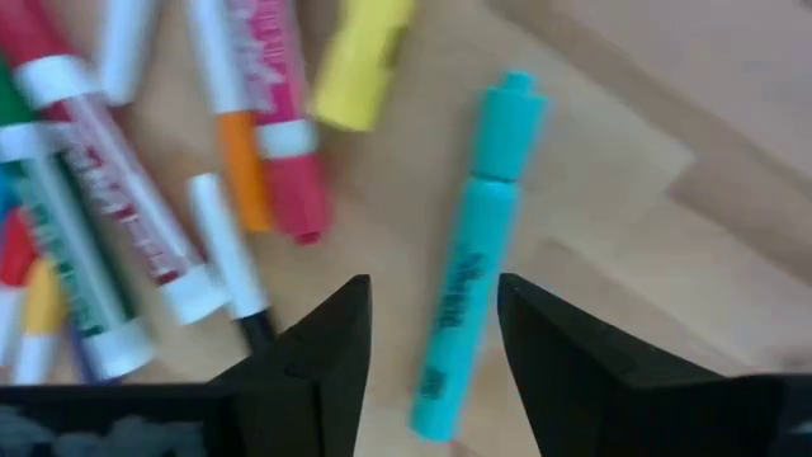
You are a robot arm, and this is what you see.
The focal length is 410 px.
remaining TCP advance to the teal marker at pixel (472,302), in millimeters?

Approx. 16mm

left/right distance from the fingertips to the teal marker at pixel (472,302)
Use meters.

Right: 0.011m

